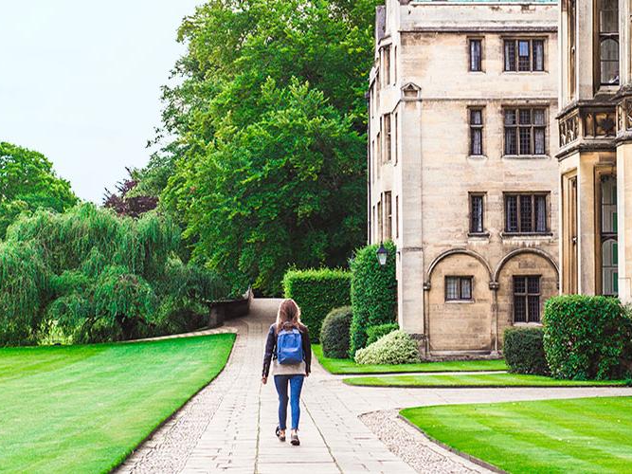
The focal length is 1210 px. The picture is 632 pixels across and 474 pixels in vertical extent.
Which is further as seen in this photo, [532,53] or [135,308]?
[135,308]

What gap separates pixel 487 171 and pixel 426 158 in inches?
84.4

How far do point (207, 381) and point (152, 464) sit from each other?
1818 cm

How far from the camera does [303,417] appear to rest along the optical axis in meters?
21.0

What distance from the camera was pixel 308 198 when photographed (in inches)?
2044

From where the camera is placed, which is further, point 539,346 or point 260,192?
point 260,192

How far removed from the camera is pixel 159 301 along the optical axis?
183 ft

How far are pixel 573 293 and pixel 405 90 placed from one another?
11.4 meters

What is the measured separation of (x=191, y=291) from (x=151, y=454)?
43.3 m

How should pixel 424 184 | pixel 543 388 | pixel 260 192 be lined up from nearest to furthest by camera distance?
1. pixel 543 388
2. pixel 424 184
3. pixel 260 192

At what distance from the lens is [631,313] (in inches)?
1107

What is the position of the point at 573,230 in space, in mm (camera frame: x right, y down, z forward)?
(6949, -166, 32367)

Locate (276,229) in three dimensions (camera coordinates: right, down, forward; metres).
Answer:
(-1.76, -0.32, 53.48)

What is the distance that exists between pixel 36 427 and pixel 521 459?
923 cm

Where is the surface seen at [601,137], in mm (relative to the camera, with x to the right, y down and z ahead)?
(7235, -2512, 30439)

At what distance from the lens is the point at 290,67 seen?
185 ft

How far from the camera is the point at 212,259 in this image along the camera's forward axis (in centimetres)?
5554

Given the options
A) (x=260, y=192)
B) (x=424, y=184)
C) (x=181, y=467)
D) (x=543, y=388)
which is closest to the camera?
(x=181, y=467)

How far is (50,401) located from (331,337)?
20273mm

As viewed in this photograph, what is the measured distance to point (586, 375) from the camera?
29015mm

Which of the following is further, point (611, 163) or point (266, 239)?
point (266, 239)

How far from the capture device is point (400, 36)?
41.4m

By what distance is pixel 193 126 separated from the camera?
64049 millimetres
